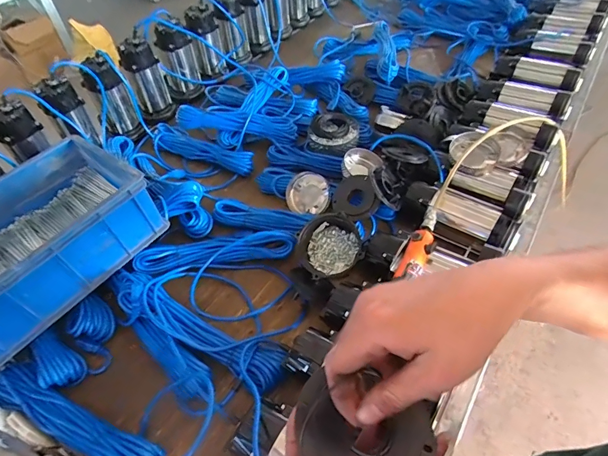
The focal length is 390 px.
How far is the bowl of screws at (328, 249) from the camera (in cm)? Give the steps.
Edge pixels: (295, 246), (362, 246)
Actual size ≈ 13.5 cm
Apparent size = 362 - 295 = 67 px
Distance from the camera = focal length × actual size / apparent size = 390 × 13.5 / 67 = 78.6 cm
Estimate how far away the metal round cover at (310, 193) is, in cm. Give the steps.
Edge pixels: (285, 193), (329, 193)
Actual size ≈ 10.7 cm
Apparent size = 329 - 285 = 44 px
Distance from the camera = focal length × actual size / apparent size = 390 × 10.7 / 44 = 94.8 cm
